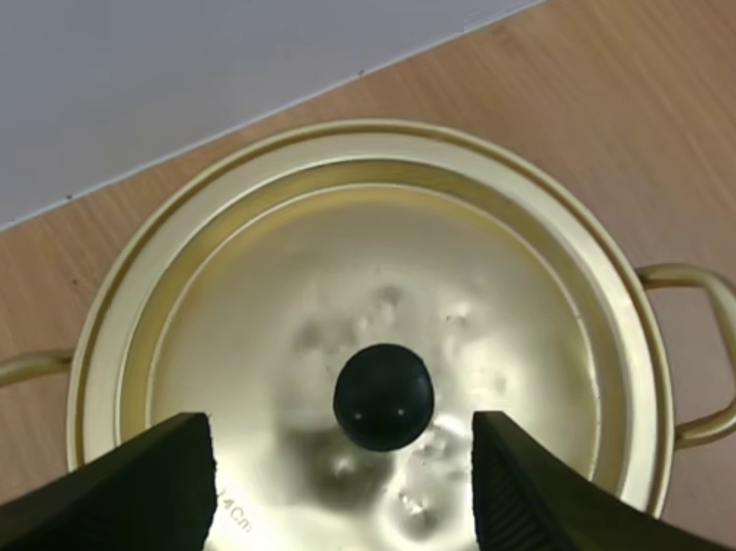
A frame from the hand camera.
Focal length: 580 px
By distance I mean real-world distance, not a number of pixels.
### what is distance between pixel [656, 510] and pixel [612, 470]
1.6 cm

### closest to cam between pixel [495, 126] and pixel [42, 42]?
pixel [42, 42]

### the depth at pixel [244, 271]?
17.0 cm

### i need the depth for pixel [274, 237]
17.2 cm

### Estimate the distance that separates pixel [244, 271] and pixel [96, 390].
5.1 cm

